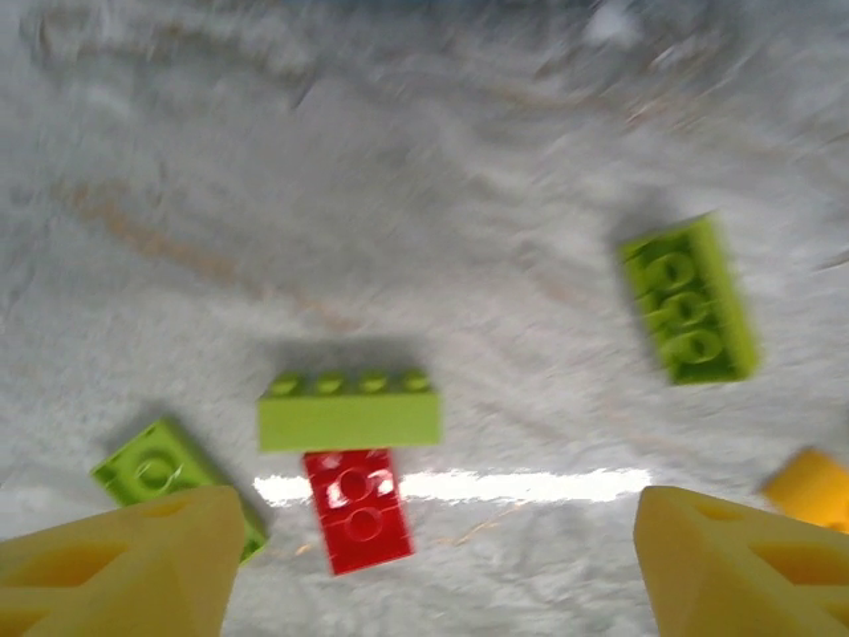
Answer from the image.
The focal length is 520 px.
1. The loose red brick at (x=358, y=508) won't move. To reach it, does the lime green brick at (x=349, y=410) go up or down in the image?
Down.
2. Lateral alignment with the loose red brick at (x=358, y=508): which direction should the gripper move?
Left.
3. In this frame, does nudging the gripper right put more distance between it and the lime green brick at (x=349, y=410)?
Yes.
4. Would the fingertips end up beyond the loose red brick at (x=358, y=508) if the gripper moved forward exactly 0.055 metres?
No.
